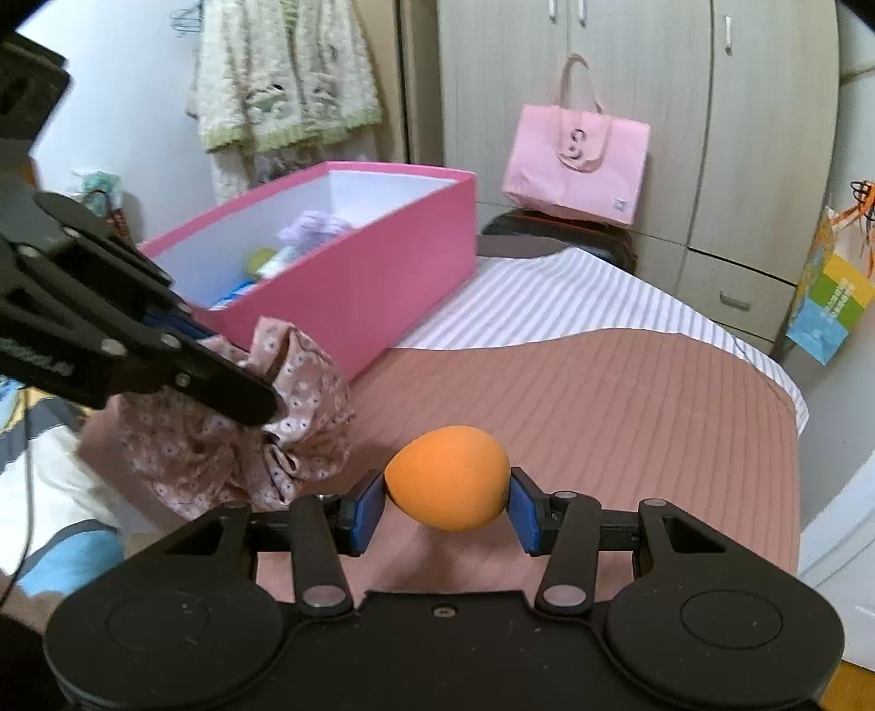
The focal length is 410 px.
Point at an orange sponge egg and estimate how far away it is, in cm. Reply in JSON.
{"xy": [448, 479], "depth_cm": 12.9}
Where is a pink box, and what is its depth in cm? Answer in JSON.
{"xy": [369, 285], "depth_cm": 27.9}
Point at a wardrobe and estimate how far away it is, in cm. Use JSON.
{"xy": [742, 134], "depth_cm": 61.4}
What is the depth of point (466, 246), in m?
0.39
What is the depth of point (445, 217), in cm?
33.3
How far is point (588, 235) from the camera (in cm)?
83.9
